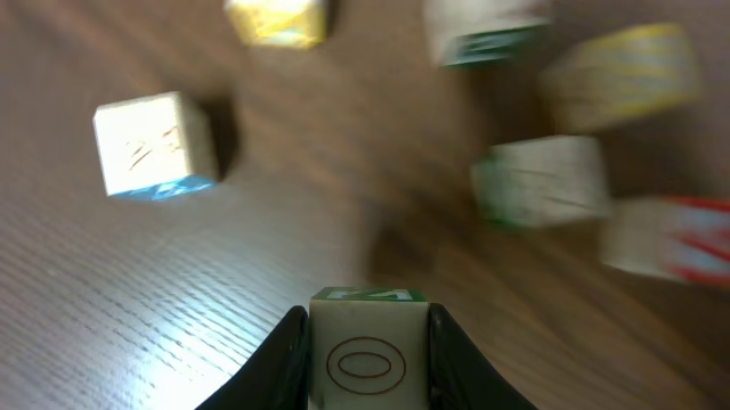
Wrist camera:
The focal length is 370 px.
[request] Depth ordering question: the point at x=541, y=198 in front of the point at x=487, y=329 relative to the camera? Answer yes or no.
[reply] Yes.
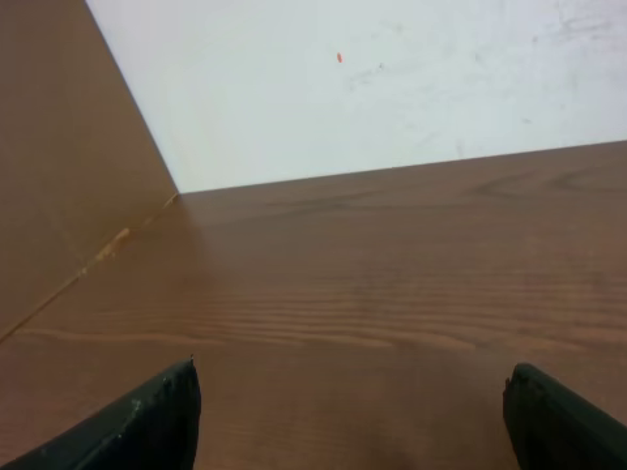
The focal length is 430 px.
[request] Depth ordering question: the point at x=498, y=222 in front of the point at x=46, y=102 relative to the camera? Answer yes or no.
[reply] Yes.
